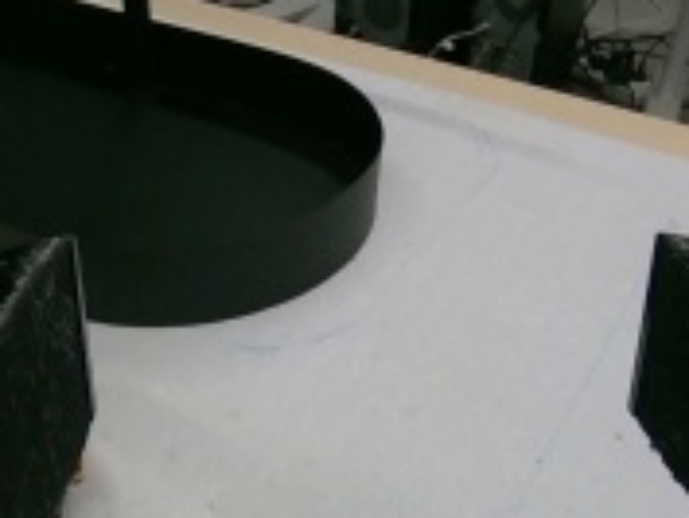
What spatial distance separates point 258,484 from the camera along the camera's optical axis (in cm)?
21.6

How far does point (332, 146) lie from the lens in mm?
360

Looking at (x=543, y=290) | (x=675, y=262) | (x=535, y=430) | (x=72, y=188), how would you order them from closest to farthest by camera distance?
(x=675, y=262) < (x=535, y=430) < (x=543, y=290) < (x=72, y=188)

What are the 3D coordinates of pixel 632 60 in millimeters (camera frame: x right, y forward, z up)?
(646, 1998, 443)

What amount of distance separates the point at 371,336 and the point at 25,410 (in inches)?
7.16

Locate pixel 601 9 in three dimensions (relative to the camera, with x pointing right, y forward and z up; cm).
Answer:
(67.1, 233.3, 64.8)

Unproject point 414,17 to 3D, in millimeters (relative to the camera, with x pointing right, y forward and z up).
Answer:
(129, 1657, 451)

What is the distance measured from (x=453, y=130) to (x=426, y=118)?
16 millimetres

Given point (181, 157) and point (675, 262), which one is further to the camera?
point (181, 157)

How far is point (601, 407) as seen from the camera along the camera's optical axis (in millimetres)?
245

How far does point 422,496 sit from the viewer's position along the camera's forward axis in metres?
0.215

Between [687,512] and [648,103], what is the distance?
1.679m

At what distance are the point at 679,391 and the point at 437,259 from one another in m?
0.196

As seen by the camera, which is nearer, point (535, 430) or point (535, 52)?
point (535, 430)

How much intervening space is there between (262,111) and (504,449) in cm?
20.8

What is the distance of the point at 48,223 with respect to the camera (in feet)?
1.022

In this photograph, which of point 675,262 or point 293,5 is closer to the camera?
point 675,262

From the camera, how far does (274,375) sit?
9.84 inches

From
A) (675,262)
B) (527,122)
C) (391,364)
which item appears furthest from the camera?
(527,122)

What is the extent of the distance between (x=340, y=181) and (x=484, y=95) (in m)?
0.115

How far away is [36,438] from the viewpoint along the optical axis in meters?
0.093

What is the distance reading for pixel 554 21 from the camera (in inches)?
69.30

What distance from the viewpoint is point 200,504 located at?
0.686 ft
